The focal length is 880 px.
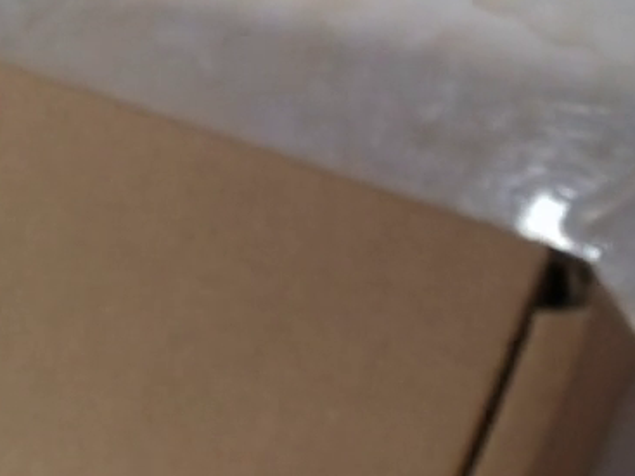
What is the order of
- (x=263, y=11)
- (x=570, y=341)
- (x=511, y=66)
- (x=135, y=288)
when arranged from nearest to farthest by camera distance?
(x=570, y=341), (x=135, y=288), (x=511, y=66), (x=263, y=11)

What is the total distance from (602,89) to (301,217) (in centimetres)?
6.1

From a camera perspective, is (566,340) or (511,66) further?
(511,66)

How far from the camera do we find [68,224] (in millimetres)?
116

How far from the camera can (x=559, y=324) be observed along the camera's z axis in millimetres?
88

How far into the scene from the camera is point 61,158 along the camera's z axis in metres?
0.120

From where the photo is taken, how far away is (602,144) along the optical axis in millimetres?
134

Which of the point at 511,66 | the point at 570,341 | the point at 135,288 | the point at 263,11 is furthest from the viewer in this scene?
the point at 263,11

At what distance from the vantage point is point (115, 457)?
0.104 metres

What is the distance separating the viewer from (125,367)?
10.6 cm

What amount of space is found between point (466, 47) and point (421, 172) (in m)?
0.023

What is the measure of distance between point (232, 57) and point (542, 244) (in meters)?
0.096

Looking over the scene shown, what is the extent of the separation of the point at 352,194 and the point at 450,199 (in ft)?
0.151

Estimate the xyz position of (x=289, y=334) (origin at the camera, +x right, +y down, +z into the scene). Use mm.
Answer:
(-3, 11, 99)

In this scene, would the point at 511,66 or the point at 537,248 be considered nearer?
the point at 537,248

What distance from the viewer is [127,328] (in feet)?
0.353

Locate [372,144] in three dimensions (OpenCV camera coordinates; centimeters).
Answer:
(1.0, -1.6, 15.2)

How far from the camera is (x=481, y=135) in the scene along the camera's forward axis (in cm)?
14.3

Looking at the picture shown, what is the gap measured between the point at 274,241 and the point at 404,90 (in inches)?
2.28

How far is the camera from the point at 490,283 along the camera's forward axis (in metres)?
0.091

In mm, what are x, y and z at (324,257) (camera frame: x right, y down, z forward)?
(1, 2, 100)

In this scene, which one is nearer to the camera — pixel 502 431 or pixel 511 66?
pixel 502 431
